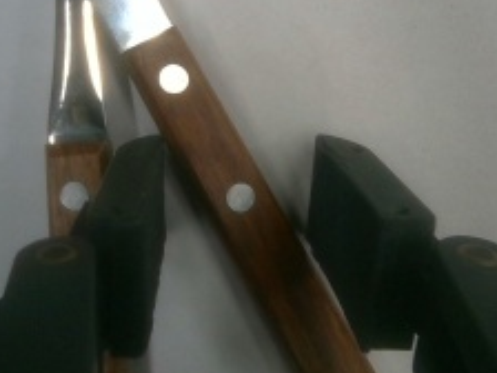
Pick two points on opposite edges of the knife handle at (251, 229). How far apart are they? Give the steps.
Actual size ≈ 1.3 cm
Opposite edges: (227, 244), (283, 212)
Size in the image = √((283 − 227)² + (244 − 212)²) = 64 px
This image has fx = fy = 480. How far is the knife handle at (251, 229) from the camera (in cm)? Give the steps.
Depth = focal length × actual size ÷ size in the image = 480 × 1.3 ÷ 64 = 9.8 cm
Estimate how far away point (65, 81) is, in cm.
10.5
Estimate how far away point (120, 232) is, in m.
0.067
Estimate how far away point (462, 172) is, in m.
0.109
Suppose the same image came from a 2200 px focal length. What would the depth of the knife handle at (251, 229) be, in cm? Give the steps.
Depth = focal length × actual size ÷ size in the image = 2200 × 1.3 ÷ 64 = 44.7 cm
